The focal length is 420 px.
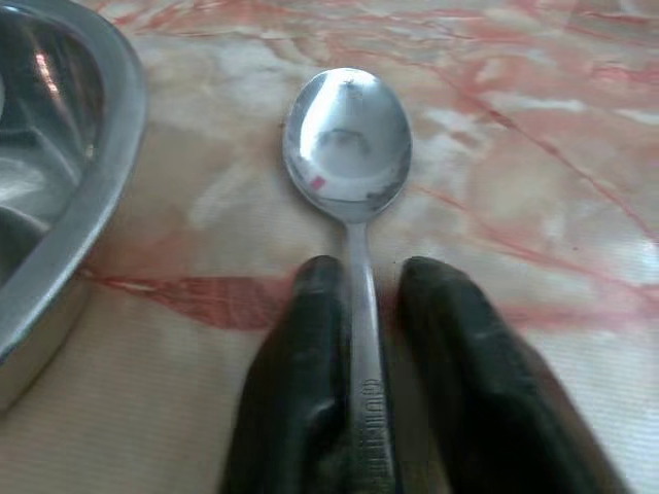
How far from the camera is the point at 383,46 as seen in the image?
0.16 m

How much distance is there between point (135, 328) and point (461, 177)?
9.9 cm

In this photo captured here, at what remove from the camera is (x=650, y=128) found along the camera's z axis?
13.6cm

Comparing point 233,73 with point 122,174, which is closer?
point 122,174

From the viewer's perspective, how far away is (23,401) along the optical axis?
3.34 inches

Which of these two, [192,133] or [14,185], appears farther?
[192,133]

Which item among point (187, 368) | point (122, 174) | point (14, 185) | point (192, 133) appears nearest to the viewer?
point (122, 174)

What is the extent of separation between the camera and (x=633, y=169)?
128 millimetres

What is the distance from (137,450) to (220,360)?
0.02 m

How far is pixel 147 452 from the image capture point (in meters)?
0.08

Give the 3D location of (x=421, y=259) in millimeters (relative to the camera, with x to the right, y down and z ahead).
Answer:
(25, 5, 113)

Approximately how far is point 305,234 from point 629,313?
8.3 centimetres

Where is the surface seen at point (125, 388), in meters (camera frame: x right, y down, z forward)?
(-0.043, 0.031, 0.087)

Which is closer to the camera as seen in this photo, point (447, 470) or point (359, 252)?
point (447, 470)

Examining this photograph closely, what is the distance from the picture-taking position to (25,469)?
0.256ft

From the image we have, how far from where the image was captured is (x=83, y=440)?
8.1 cm

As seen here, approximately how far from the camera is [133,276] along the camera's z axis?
10.4 centimetres

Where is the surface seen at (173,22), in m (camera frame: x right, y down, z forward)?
(-0.068, -0.096, 0.179)

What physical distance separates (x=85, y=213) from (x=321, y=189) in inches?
2.86

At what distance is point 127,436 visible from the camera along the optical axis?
0.08 m

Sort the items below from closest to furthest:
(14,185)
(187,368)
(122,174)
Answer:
(122,174)
(187,368)
(14,185)

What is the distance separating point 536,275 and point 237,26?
15.4 centimetres
